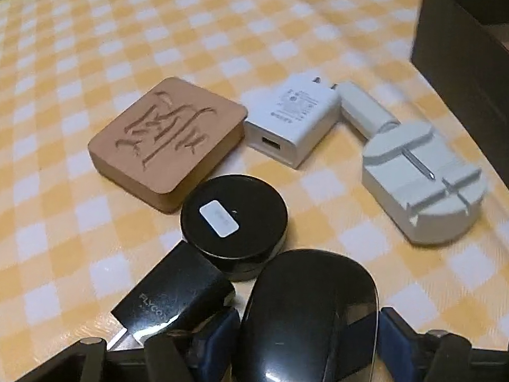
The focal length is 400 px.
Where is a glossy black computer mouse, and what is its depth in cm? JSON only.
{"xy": [306, 329], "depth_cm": 12.4}
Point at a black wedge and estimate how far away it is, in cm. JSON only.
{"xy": [172, 298], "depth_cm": 14.5}
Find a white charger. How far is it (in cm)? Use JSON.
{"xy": [293, 117], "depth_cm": 20.5}
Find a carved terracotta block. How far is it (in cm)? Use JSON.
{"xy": [166, 139], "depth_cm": 19.6}
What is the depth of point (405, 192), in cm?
18.2
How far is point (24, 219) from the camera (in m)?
0.182
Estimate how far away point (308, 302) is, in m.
0.130
